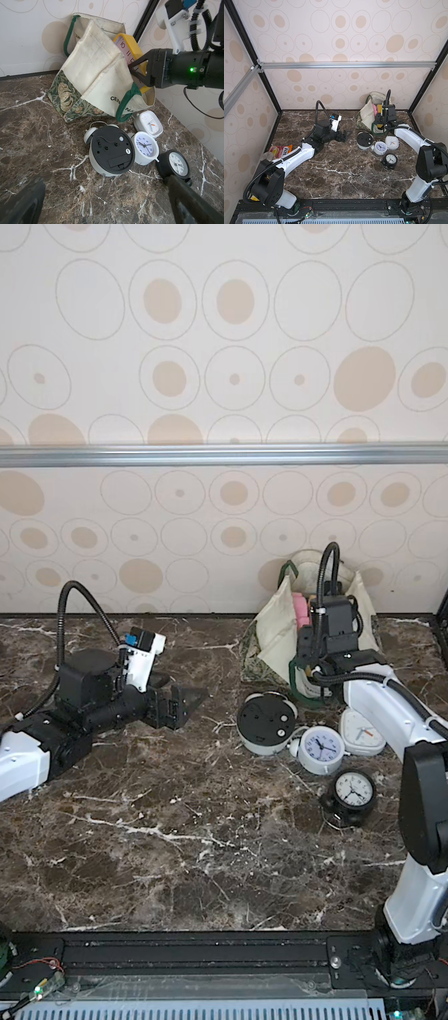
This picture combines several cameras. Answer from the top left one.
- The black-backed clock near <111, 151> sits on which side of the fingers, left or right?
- That's right.
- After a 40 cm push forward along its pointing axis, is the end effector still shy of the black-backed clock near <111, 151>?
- nope
